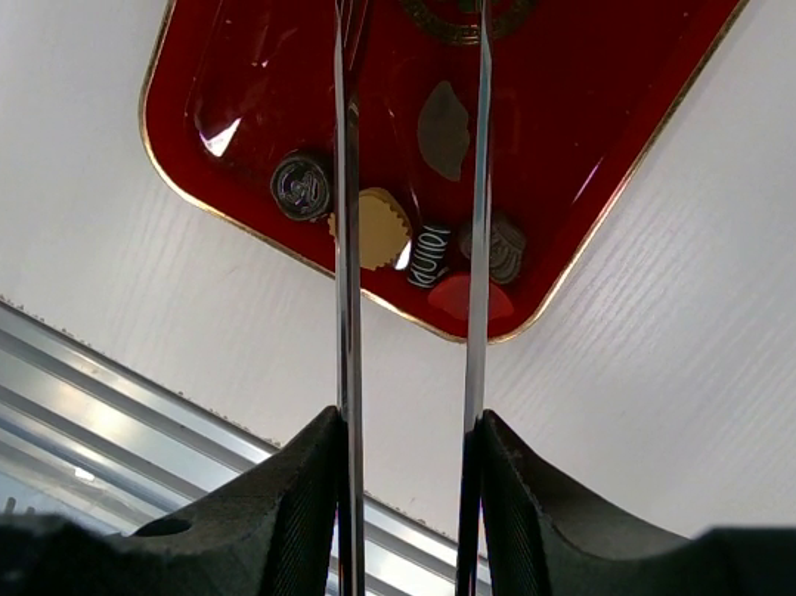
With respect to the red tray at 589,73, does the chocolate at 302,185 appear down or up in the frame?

down

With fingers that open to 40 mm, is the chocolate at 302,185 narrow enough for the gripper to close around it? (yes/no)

Yes

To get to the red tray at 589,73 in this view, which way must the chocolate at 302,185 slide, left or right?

right

